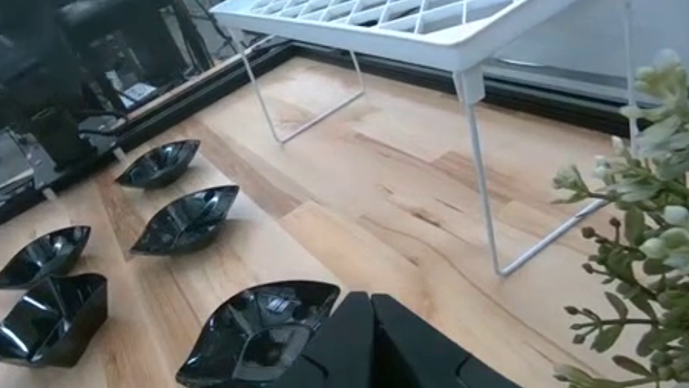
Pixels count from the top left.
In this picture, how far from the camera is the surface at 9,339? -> 38.8 cm.
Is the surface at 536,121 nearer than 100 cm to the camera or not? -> Yep.
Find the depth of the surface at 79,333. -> 38.2 cm.
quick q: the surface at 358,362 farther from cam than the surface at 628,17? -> Nope.
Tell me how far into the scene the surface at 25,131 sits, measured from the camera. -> 65.2 cm.
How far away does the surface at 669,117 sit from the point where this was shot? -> 11.0 cm.
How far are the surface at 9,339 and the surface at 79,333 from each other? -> 6.3 cm.
